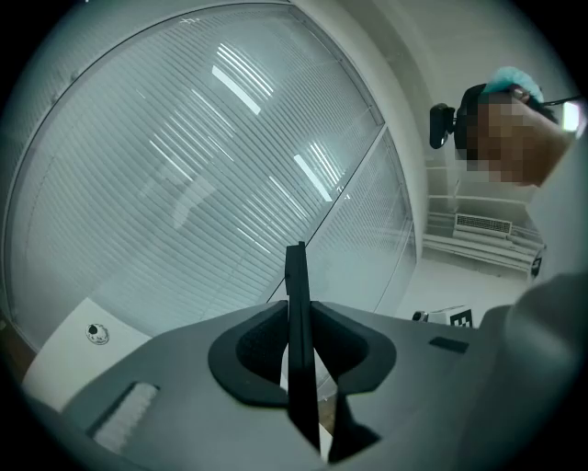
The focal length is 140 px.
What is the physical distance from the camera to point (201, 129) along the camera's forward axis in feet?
0.930

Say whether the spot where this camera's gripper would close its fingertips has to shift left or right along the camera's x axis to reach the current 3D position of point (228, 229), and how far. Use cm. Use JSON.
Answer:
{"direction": "left", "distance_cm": 20.6}

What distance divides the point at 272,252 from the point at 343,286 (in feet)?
1.637

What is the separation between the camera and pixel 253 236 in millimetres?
436

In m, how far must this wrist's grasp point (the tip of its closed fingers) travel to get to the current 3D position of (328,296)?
0.665

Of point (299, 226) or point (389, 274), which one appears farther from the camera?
point (389, 274)

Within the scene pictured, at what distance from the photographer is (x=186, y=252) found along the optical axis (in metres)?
0.332

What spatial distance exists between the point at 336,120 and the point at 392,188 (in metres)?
0.720

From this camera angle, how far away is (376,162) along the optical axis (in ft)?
2.473

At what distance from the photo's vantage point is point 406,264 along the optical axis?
58.12 inches

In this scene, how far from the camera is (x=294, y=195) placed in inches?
19.35

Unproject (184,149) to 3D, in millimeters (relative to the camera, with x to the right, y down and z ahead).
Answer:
(-293, -228, 274)

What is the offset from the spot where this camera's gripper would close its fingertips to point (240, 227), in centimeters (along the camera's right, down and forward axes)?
(-17.6, -7.7, 29.8)

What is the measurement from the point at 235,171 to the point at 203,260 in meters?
0.279

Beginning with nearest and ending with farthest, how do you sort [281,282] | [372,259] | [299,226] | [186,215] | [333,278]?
1. [186,215]
2. [281,282]
3. [299,226]
4. [333,278]
5. [372,259]

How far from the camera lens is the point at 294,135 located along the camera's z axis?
442 mm

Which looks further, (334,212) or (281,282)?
(334,212)

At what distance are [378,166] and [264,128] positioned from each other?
778mm

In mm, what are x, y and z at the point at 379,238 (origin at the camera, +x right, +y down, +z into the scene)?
(609, 23, 906)

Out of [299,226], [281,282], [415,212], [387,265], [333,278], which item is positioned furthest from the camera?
[415,212]

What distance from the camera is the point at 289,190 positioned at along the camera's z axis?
0.478 m

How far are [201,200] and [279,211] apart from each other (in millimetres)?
246

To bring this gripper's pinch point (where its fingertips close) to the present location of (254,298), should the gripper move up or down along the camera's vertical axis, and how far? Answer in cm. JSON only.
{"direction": "down", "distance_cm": 18.1}

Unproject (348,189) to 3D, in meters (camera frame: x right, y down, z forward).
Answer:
(0.243, -0.211, 0.588)

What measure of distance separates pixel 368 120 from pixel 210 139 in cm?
92.8

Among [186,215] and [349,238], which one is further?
[349,238]

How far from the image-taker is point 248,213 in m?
0.414
